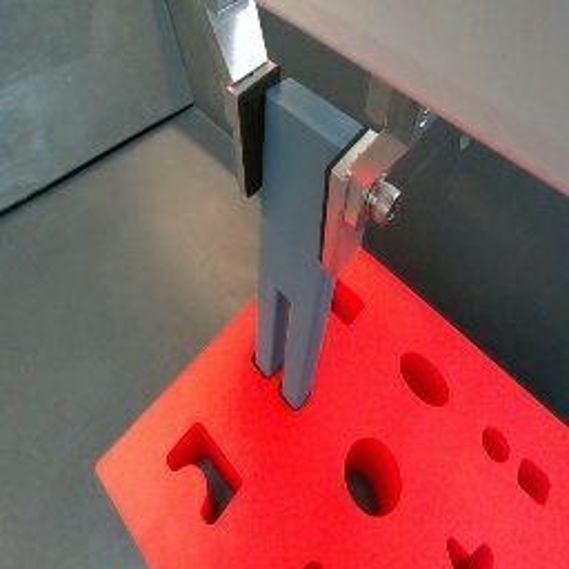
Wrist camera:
Estimate the camera's range to the point at (x=127, y=321).
(A) 16.2 cm
(B) 30.0 cm
-> B
The point at (x=263, y=547) or the point at (x=63, y=523), farther from camera?
(A) the point at (x=263, y=547)
(B) the point at (x=63, y=523)
-> B
Is the point at (x=127, y=272) or the point at (x=201, y=150) the nearer one?
(A) the point at (x=127, y=272)
(B) the point at (x=201, y=150)
-> A
Give the 3D distance separating the point at (x=72, y=221) and the point at (x=127, y=321).
(A) 18.0 cm
(B) 11.8 cm
-> B
Estimate the real-world distance between the point at (x=38, y=216) and the point at (x=201, y=150).
(A) 10.4 cm
(B) 18.2 cm
-> B
How far does the camera sit from the point at (x=72, y=221)?
(A) 76.6 cm
(B) 34.9 cm
(C) 7.3 cm
(D) 15.9 cm
-> B
How far back from the lens is the point at (x=38, y=216)?
(A) 349.7 cm
(B) 75.2 cm
(C) 162.1 cm
(D) 34.9 cm
-> D
